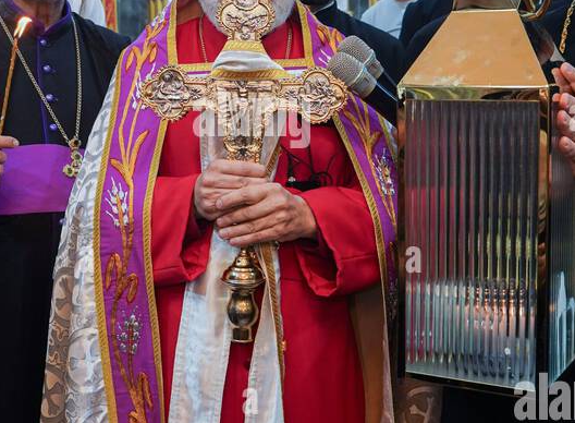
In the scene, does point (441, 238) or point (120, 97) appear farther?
point (120, 97)

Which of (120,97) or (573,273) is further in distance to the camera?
(120,97)

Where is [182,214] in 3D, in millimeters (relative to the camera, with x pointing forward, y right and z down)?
(2610, -271, 6)

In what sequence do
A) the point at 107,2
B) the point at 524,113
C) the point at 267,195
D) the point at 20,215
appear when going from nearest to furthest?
the point at 524,113 → the point at 267,195 → the point at 20,215 → the point at 107,2

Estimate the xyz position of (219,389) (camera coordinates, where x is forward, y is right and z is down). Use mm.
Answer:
(2634, -176, 458)

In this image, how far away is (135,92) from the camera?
2796 millimetres

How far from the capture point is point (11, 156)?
3174 millimetres

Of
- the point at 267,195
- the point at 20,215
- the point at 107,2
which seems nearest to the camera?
the point at 267,195

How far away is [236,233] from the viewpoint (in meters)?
2.46

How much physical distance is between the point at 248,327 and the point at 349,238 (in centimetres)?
34

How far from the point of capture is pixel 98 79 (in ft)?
11.4

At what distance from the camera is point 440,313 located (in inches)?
79.4

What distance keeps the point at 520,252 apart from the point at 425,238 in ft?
0.62

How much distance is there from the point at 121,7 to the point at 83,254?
14.0 metres

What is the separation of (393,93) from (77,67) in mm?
1233

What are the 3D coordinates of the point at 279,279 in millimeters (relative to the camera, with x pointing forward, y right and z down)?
(2690, -23, 179)

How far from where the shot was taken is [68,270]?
8.92 ft

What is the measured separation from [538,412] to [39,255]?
158cm

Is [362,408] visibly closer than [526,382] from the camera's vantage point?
No

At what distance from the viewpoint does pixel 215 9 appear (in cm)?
274

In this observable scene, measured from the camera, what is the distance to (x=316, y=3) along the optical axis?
436cm

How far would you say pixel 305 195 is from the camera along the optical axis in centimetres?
259

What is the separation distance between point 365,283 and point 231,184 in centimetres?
44
